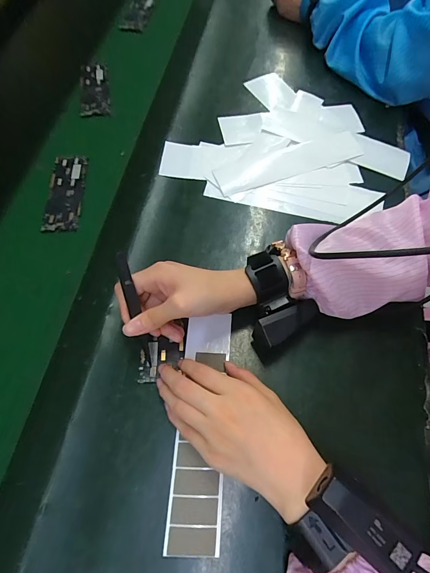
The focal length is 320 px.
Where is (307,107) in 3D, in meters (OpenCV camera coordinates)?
(0.143, -0.271, 0.485)

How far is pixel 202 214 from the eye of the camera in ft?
1.36

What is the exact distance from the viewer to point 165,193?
0.43 m

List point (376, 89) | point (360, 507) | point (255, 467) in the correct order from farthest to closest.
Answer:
point (376, 89) → point (255, 467) → point (360, 507)

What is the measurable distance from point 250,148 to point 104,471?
0.43 meters

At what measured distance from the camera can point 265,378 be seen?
12.59 inches

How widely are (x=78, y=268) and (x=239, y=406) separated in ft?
0.80

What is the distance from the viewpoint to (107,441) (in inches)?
11.73

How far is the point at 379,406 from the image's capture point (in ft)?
1.00

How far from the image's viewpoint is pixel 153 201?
42.4cm

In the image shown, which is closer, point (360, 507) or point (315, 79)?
point (360, 507)

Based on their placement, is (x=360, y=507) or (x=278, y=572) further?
(x=278, y=572)

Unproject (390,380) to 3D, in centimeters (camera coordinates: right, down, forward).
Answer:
(18.5, 9.9, 31.3)

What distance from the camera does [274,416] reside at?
0.841 feet

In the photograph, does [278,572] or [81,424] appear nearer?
[278,572]

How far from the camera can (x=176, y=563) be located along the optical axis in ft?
0.83

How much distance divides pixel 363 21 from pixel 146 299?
50.7 cm

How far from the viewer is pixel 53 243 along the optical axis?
0.41m

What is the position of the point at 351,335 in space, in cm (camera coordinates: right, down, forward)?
(15.2, 5.5, 33.6)

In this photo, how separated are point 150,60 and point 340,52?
45.9 cm

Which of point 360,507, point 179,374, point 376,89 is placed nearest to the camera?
point 360,507

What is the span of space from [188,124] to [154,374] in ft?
1.19

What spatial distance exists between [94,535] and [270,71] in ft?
2.17
